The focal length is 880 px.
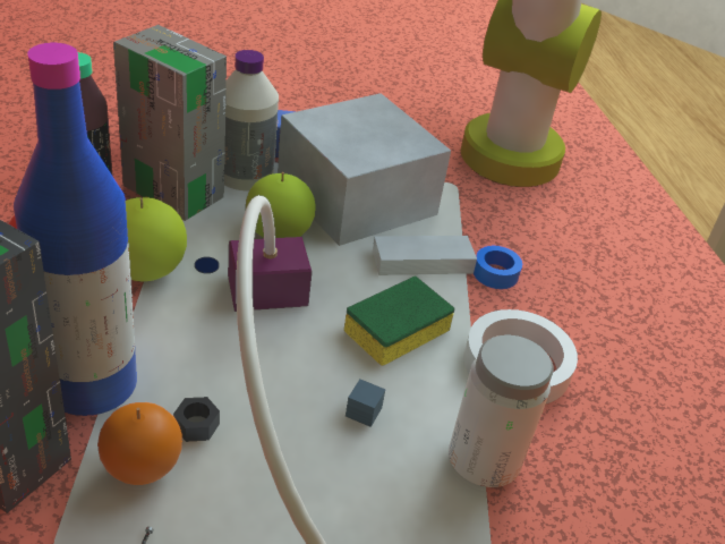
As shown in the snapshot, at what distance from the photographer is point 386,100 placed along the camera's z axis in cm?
100.4

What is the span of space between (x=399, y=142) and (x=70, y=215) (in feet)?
1.399

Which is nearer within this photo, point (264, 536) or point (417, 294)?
point (264, 536)

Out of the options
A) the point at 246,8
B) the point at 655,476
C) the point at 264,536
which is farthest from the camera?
the point at 246,8

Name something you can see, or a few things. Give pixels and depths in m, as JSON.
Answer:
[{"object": "box", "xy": [364, 166], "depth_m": 0.892}, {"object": "bottle", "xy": [78, 241], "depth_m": 0.605}, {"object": "block", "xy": [424, 255], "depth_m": 0.899}]

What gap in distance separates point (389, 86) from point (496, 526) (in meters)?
0.703

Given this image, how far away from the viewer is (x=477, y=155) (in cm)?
105.3

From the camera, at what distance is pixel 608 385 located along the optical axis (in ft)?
2.671

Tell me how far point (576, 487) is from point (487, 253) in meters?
0.284

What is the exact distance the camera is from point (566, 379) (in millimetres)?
780

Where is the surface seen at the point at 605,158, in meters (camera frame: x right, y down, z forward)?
(0.313, -0.147, 1.134)

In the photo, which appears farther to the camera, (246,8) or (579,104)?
(246,8)

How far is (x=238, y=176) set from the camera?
97.2cm

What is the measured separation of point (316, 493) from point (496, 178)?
50.3 cm

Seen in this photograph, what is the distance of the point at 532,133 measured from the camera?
3.401 ft

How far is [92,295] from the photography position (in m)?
0.639

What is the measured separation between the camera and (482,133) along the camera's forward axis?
3.529 feet

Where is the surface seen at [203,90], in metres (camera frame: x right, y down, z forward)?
(-0.155, -0.177, 0.855)
